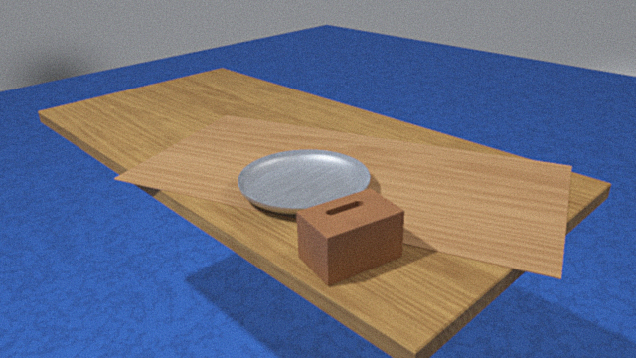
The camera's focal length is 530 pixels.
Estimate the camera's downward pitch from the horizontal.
26 degrees
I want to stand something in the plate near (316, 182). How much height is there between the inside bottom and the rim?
20mm
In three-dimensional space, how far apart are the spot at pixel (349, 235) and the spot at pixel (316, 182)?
247mm
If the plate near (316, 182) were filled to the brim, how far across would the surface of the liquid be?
200mm
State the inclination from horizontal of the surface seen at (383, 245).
90 degrees
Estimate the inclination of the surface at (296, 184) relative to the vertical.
90 degrees
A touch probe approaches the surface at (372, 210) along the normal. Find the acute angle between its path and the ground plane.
90 degrees
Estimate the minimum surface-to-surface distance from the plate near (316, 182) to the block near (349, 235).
50mm
